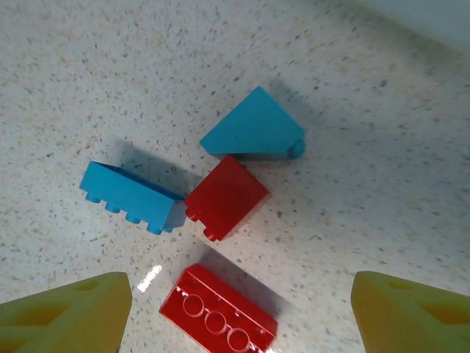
Q1. Looking through the wrist camera, on which side of the gripper would you find the blue brick near x=145, y=201: left or right?
A1. left

Q2. To bring the red lego near x=229, y=195 horizontally closer to the blue brick near x=145, y=201, is moving it leftward in the image the wrong way?
A2. no

